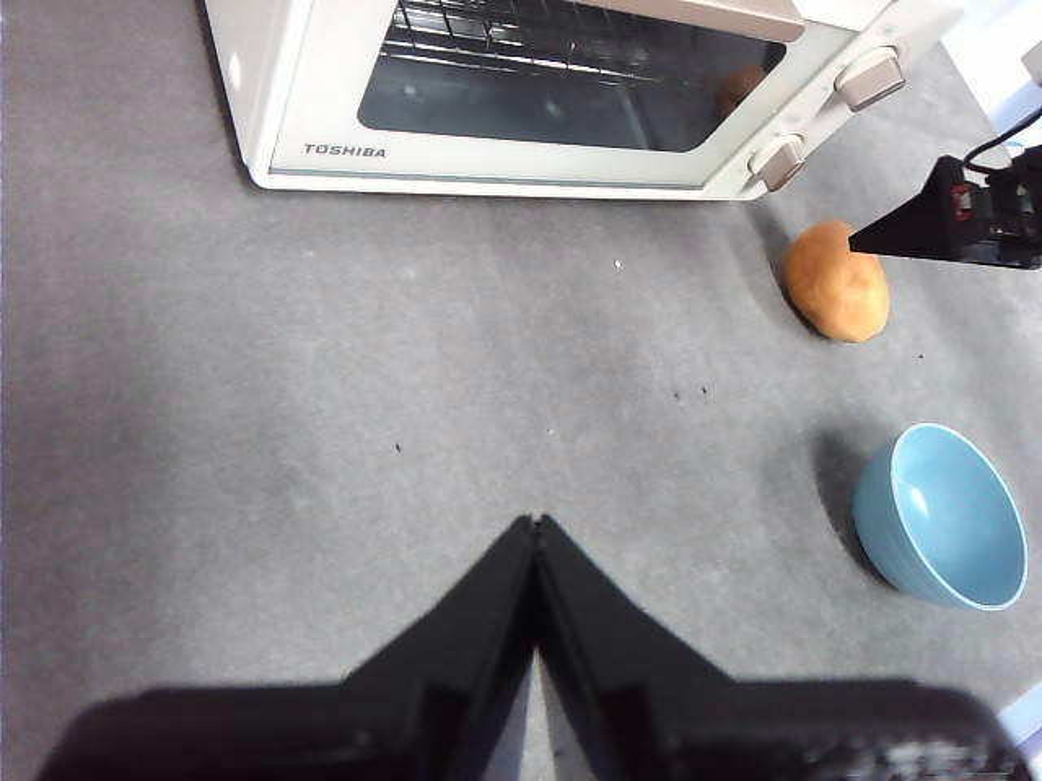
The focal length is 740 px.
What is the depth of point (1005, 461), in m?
0.607
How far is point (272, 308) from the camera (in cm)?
37.0
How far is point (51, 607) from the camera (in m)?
0.280
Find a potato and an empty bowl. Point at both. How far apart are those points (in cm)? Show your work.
Potato: pixel (839, 282), depth ≈ 52.8 cm
Empty bowl: pixel (945, 513), depth ≈ 51.3 cm
Offset across the image ≈ 17.5 cm
Depth offset = 52.8 − 51.3 = 1.5 cm
Distance = √(offset across the image² + depth offset²) = √(17.5² + 1.5²) = 17.6 cm
